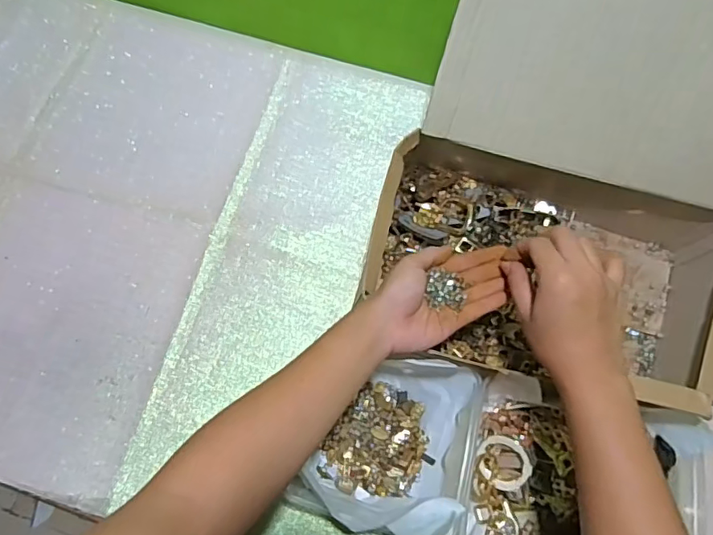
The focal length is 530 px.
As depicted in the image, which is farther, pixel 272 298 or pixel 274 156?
pixel 274 156

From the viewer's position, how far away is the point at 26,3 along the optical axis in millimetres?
702

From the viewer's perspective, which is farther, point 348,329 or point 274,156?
point 274,156

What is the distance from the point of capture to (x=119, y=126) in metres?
0.66

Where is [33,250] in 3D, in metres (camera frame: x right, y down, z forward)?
(-0.381, -0.019, 0.586)

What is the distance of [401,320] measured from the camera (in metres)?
0.45

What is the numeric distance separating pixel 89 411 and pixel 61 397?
3.5cm

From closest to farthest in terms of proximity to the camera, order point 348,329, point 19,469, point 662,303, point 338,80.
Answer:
point 348,329, point 19,469, point 662,303, point 338,80

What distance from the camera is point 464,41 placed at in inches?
20.74

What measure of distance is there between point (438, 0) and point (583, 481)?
0.47 metres

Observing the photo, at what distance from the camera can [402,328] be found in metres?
0.45

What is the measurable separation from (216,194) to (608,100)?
421mm

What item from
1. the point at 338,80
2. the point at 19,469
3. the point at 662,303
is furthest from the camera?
the point at 338,80

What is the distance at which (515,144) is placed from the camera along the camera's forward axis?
0.55 m

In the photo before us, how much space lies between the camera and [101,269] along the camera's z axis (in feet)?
1.93

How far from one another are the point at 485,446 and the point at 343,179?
0.34m

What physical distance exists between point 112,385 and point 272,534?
0.742 feet

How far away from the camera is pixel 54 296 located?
0.57 metres

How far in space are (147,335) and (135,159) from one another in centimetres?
23.2

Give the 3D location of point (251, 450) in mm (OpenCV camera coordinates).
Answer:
(-72, 123, 350)

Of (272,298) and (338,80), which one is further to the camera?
(338,80)

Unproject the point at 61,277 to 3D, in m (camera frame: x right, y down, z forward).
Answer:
(-0.342, 0.011, 0.580)

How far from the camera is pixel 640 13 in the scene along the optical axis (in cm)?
51.1
